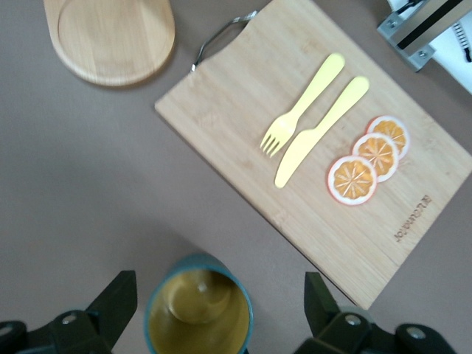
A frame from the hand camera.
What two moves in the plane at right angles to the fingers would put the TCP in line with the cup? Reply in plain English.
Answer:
Just 1.2 in to the left and 3.5 in down.
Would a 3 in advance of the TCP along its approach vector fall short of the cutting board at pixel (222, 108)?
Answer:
yes
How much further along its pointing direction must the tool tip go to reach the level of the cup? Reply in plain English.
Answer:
5.0 in from the fingertips.
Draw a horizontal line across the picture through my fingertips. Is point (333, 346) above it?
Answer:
No.
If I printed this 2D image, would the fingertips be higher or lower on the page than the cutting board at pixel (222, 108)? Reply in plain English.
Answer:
The fingertips are lower in the 2D image.
